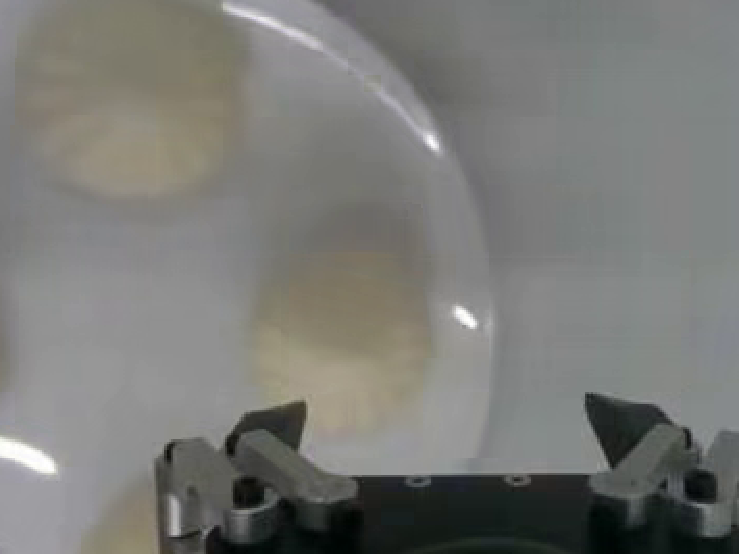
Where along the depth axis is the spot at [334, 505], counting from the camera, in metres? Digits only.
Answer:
0.150
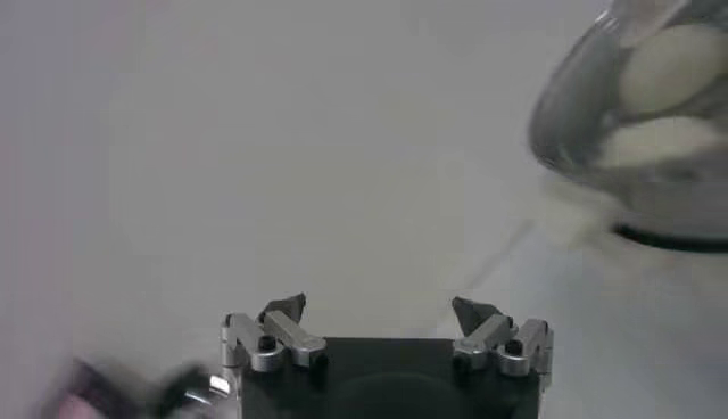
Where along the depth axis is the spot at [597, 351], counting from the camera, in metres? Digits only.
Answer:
0.374
